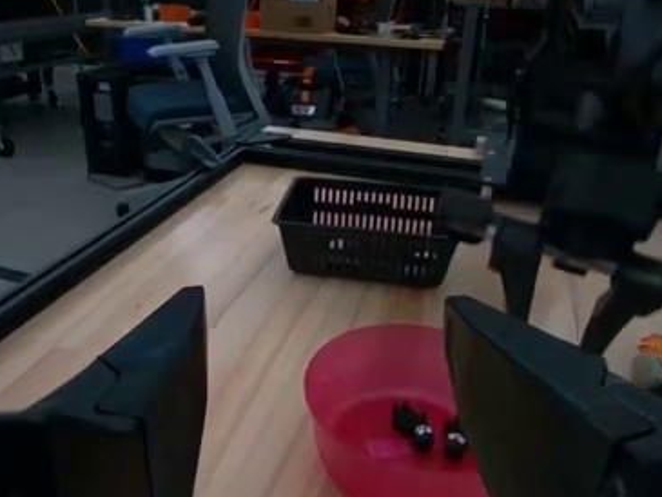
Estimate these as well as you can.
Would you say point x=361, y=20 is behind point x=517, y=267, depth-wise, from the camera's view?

Yes.

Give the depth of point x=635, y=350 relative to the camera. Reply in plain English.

43.3 centimeters, roughly.

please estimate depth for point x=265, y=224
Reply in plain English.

60.6 centimeters.

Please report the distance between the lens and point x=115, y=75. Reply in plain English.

It's roughly 269.9 centimeters from the lens.

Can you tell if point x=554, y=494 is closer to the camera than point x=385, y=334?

Yes.

